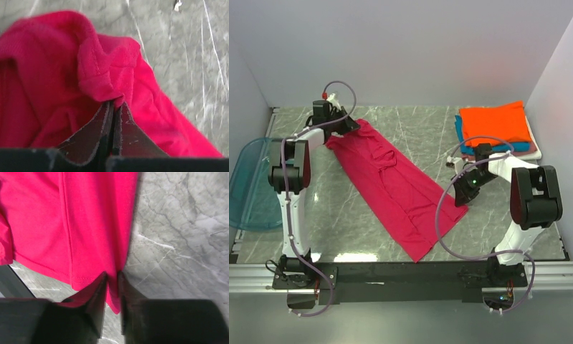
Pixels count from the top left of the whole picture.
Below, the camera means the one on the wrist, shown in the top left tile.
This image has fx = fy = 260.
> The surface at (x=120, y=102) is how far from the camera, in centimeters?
14.1 centimeters
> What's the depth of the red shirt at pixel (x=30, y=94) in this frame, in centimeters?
14.4 centimeters
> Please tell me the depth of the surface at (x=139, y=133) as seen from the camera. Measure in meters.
0.096 meters
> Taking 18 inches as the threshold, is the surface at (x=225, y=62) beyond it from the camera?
No
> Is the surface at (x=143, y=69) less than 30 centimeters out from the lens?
Yes
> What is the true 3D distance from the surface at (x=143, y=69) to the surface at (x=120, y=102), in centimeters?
4.4 centimeters
